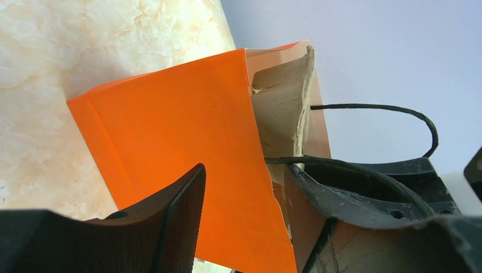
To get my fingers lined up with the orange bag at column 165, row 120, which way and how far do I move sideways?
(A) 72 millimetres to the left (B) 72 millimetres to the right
A
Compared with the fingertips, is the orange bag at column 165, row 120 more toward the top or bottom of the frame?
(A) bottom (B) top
B
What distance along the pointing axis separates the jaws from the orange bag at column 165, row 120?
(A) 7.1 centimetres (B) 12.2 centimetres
A
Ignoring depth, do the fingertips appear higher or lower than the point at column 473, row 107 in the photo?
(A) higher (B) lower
B
